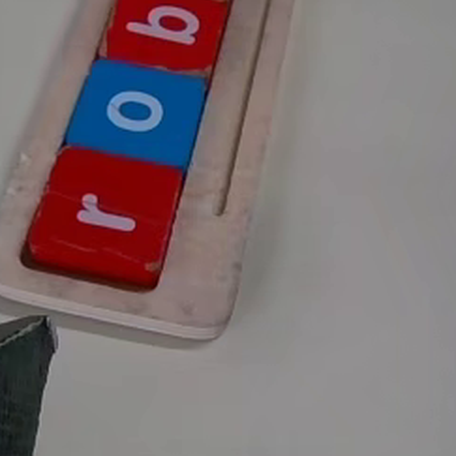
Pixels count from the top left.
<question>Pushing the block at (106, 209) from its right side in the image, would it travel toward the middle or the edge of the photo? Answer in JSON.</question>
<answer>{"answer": "the edge"}</answer>
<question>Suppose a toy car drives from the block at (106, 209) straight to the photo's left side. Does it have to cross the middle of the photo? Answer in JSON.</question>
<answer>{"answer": "no"}</answer>
